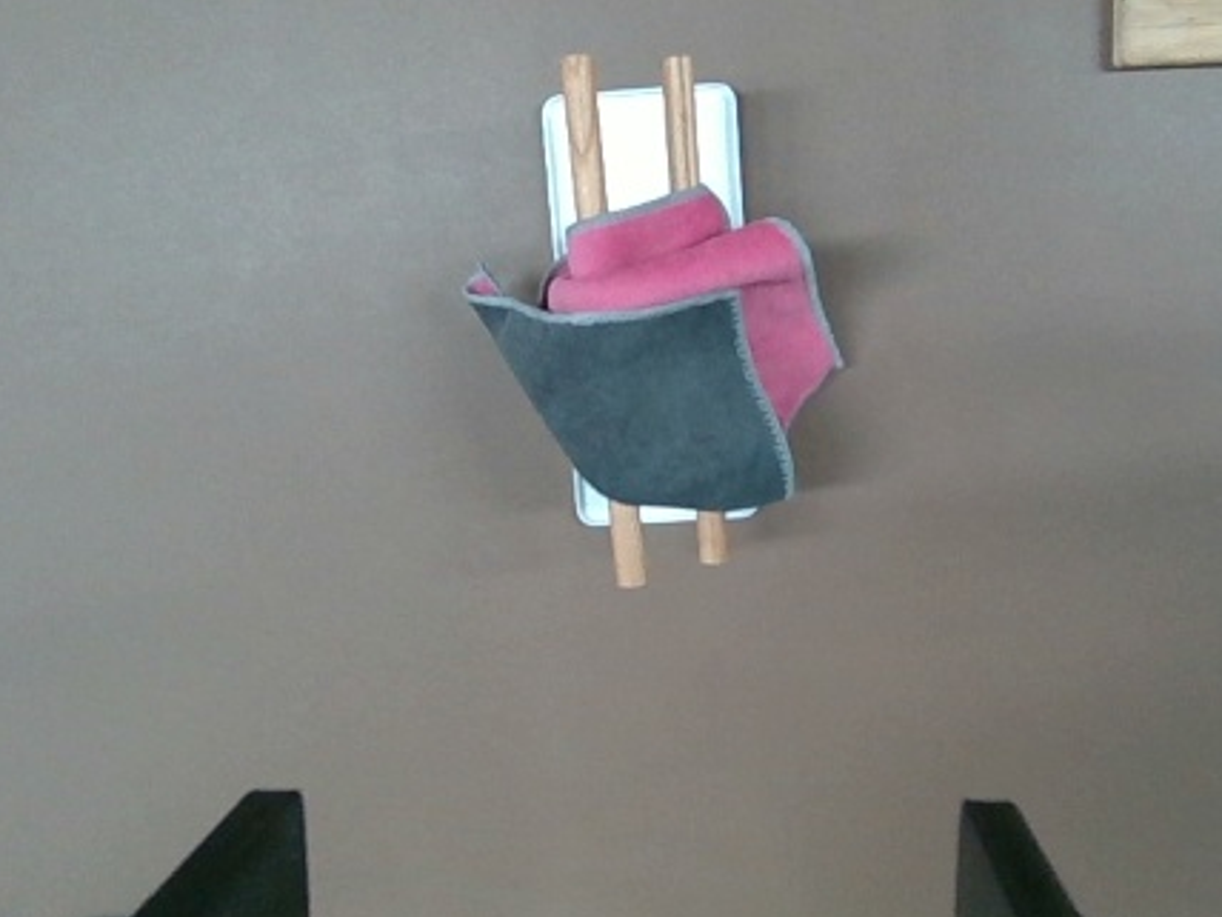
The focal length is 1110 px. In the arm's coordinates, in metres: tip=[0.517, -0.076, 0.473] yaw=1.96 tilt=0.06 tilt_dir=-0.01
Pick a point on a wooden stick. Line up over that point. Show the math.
Wooden stick: pixel (578, 72)
Spot straight below the gripper: (700, 473)
Error right in the image ≈ -0.050 m
Error up in the image ≈ 0.177 m
Image right, in the arm's axes = (cos(yaw), sin(yaw)) = (cos(1.96), sin(1.96)) = (-0.379, 0.925)
Image up, in the arm's axes = (-sin(yaw), cos(yaw)) = (-0.925, -0.379)
Move = error right × image right + error up × image up = -0.050 × (-0.379, 0.925) + 0.177 × (-0.925, -0.379) = (-0.145, -0.113) m
Target = tip + move = (0.517, -0.076) + (-0.145, -0.113) = (0.372, -0.189) m
Length of the move = √((-0.145)² + (-0.113)²) = 0.184 m
Lined up before moving (within 0.02 m)? 0.184 ≥ 0.02, so no
